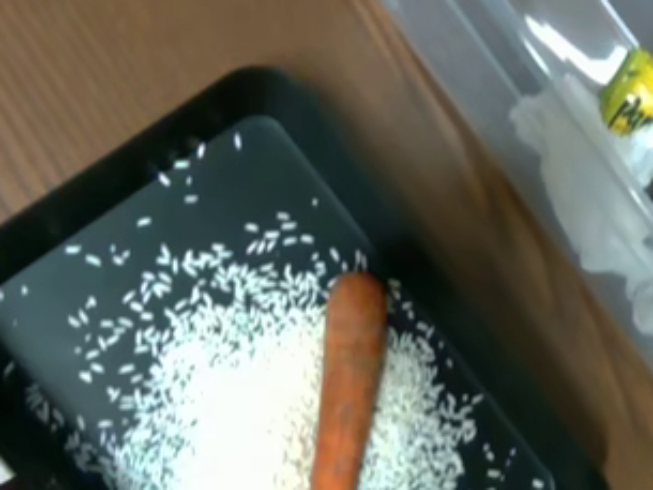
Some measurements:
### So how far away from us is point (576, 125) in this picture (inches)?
10.6 inches

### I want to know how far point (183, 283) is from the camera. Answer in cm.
32.6 centimetres

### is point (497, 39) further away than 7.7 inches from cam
yep

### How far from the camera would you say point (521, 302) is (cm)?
35.3 centimetres

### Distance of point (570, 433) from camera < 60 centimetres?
yep

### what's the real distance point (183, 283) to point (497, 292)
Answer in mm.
156 millimetres

